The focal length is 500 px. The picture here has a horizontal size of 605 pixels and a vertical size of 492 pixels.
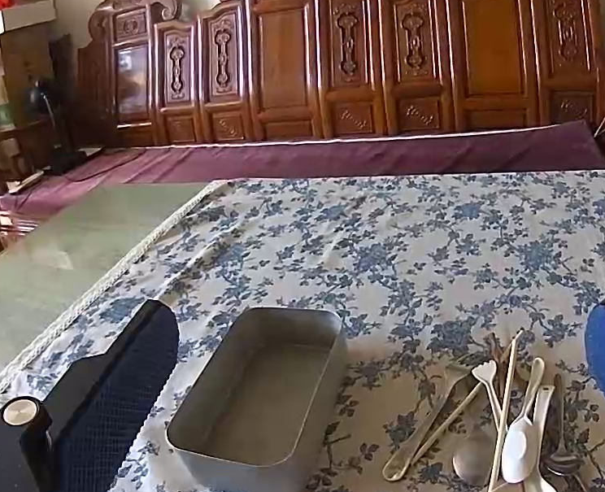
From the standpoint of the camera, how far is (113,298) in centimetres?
73.9

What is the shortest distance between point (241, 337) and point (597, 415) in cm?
37.6

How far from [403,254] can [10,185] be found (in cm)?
168.5

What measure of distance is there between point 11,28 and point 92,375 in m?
2.241

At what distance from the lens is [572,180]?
2.591 ft

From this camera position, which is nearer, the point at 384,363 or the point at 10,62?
the point at 384,363

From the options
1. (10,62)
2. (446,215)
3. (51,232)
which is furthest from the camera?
(10,62)

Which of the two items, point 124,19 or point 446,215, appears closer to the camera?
point 446,215

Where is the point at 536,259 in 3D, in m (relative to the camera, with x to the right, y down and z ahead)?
(0.308, 0.025, 0.616)

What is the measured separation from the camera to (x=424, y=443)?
1.368 ft

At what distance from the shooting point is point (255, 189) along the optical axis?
1026mm

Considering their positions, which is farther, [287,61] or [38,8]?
[38,8]

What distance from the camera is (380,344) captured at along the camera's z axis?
549 mm

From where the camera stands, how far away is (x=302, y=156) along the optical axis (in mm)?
1506

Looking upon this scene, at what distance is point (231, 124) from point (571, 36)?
120.7 cm

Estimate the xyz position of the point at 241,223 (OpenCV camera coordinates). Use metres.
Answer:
(-0.109, -0.039, 0.896)

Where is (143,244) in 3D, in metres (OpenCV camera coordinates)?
(-0.288, 0.004, 0.878)

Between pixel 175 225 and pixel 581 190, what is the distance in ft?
2.413

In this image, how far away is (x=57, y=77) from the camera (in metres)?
2.089

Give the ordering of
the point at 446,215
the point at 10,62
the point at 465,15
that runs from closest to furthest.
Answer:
the point at 446,215, the point at 465,15, the point at 10,62

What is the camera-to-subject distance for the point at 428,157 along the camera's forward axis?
51.30 inches

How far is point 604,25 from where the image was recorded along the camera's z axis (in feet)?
4.085

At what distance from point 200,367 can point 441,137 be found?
3.646ft
